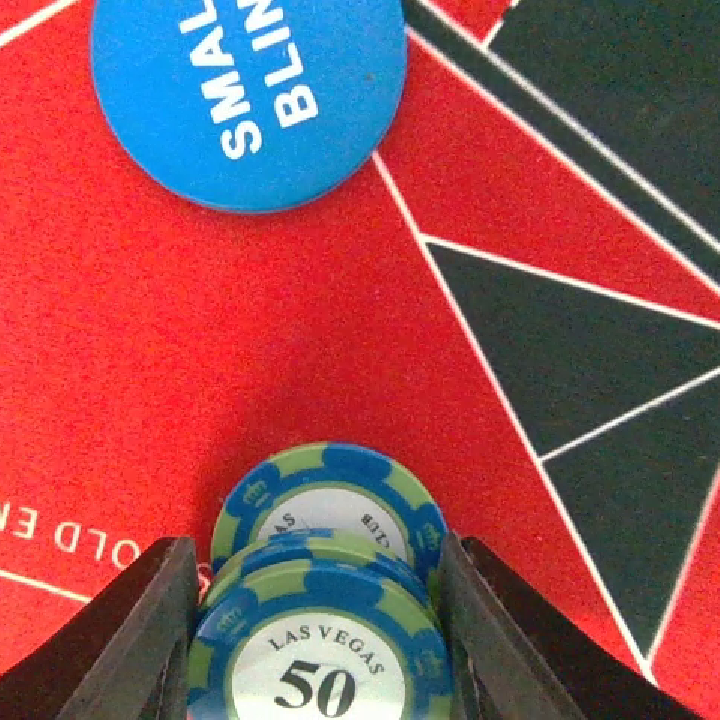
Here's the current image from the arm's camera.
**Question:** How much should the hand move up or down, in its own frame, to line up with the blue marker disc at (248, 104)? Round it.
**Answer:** 7 centimetres up

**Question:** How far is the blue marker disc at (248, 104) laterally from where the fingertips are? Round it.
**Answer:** 1 centimetre left

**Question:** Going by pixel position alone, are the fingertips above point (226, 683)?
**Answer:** yes

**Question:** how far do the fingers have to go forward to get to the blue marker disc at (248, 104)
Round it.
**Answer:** 3 centimetres

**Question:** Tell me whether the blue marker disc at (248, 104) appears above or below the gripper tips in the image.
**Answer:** above

